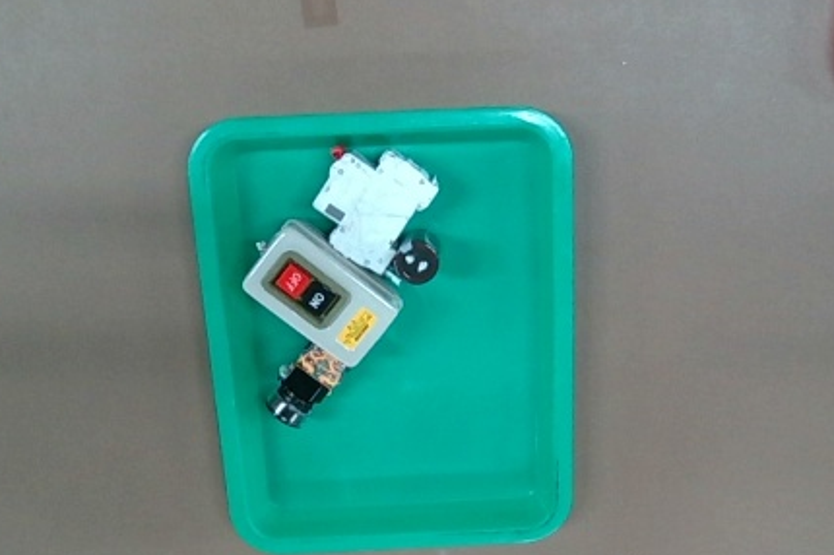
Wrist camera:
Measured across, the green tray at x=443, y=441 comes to 10 inches.
